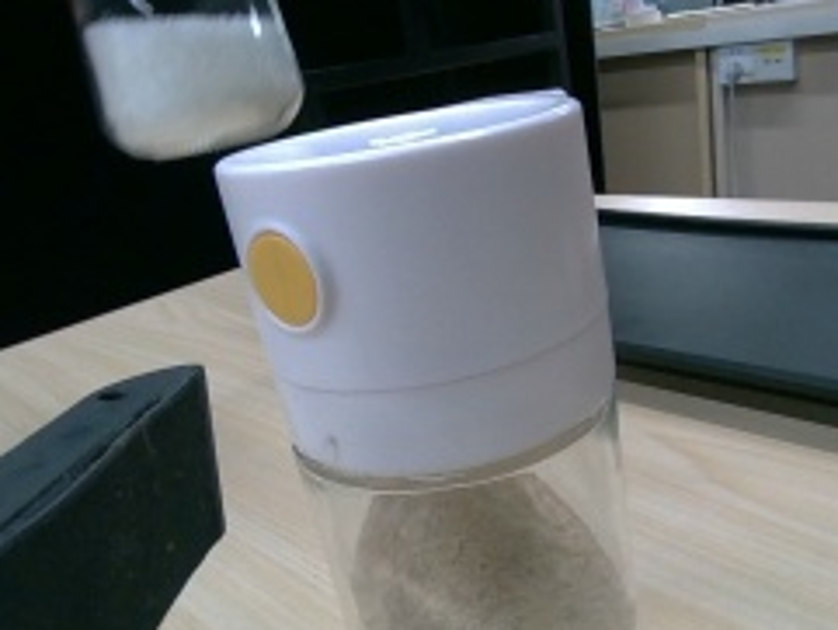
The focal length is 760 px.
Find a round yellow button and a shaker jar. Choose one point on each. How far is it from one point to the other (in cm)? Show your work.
Round yellow button: at (283, 276), depth ≈ 10.9 cm
Shaker jar: at (415, 217), depth ≈ 10.2 cm
Difference in the image plane ≈ 2.1 cm
Depth difference = 10.9 - 10.2 = 0.7 cm
Total distance = √(difference in the image plane² + depth difference²) = √(2.1² + 0.7²) = 2.2 cm
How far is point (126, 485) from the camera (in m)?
0.074
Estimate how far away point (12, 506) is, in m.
0.062
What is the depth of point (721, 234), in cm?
48.6
